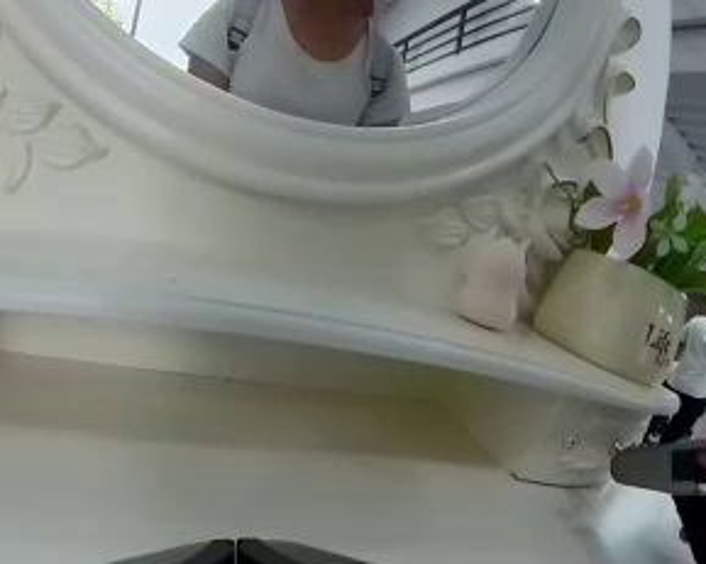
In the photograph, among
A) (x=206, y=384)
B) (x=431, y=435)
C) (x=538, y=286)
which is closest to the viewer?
(x=206, y=384)

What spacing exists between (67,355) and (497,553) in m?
0.299

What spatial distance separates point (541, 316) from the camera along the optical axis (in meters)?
0.320

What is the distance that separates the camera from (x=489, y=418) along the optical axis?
28.2 cm

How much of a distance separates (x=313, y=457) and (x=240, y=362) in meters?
0.092

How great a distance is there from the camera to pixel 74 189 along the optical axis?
19.2cm

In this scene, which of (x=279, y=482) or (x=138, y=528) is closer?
(x=138, y=528)

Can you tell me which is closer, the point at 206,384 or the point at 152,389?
the point at 152,389

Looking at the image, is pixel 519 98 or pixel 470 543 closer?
pixel 470 543

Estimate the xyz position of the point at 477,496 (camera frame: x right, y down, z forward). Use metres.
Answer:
(0.086, 0.130, 0.217)

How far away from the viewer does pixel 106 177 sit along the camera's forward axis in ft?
0.653

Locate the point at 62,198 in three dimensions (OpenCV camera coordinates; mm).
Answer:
(-177, -63, 190)

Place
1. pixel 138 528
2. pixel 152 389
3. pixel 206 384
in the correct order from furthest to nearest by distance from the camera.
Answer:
pixel 206 384, pixel 152 389, pixel 138 528

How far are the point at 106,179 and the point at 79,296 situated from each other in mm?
130

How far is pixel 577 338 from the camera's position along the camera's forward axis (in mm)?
279

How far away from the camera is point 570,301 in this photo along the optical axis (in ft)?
0.971

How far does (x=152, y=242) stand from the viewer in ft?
0.717

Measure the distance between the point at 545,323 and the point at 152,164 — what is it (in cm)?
31.6

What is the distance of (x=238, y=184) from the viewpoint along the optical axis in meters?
0.226

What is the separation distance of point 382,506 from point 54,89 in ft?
1.020

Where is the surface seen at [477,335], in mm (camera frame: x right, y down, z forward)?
(72, 29, 219)

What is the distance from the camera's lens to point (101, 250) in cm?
17.5

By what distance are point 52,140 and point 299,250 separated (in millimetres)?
176
